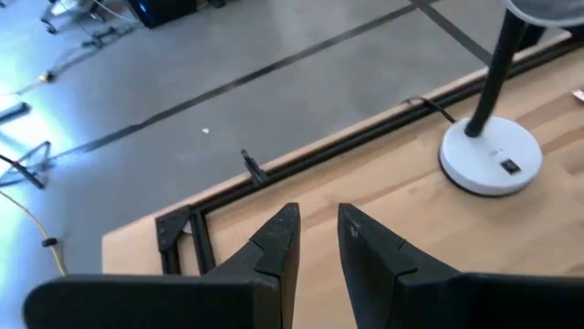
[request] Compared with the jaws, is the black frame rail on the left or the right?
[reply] Left
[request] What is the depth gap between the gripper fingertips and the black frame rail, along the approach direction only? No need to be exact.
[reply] Roughly 13 inches
